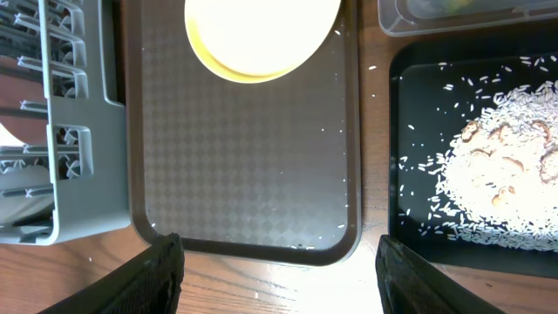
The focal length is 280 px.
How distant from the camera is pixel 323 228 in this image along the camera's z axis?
304 mm

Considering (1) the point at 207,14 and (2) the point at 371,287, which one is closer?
(2) the point at 371,287

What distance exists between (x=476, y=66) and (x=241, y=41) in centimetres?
23.9

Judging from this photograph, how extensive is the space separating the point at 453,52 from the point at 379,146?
0.350 feet

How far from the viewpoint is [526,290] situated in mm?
246

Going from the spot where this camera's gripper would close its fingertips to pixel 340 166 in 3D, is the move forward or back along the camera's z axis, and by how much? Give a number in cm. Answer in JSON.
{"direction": "forward", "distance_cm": 20.1}

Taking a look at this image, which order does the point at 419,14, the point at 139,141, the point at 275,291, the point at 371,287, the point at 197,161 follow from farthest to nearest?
1. the point at 139,141
2. the point at 197,161
3. the point at 275,291
4. the point at 371,287
5. the point at 419,14

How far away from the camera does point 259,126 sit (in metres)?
0.327

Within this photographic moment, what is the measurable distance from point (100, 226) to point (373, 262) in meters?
0.331

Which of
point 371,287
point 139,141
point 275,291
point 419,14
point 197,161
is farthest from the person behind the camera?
point 139,141

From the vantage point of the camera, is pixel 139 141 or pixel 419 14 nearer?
pixel 419 14

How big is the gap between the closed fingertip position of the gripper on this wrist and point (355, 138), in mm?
217

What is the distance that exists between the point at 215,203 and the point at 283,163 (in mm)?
102

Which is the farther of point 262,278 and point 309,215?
point 262,278

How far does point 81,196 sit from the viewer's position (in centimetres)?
33.2

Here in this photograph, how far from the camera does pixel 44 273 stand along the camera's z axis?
467 millimetres

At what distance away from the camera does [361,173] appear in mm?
287

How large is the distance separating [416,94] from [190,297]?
1.184ft

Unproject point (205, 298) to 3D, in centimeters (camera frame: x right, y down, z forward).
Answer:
(-9.1, 18.3, 36.0)

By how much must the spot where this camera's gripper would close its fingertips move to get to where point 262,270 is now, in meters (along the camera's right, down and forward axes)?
(-0.016, 0.100, 0.237)

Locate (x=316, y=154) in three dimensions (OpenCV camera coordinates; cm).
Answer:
(4.4, -0.1, 30.5)

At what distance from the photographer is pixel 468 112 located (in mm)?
255

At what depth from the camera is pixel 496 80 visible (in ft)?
0.809

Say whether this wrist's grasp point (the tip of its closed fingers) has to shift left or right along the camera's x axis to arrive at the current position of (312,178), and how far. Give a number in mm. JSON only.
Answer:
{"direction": "right", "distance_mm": 39}

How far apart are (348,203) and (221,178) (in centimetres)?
15.2

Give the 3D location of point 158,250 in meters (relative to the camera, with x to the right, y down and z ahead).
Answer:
(-0.036, 0.029, 0.086)

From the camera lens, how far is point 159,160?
378 mm
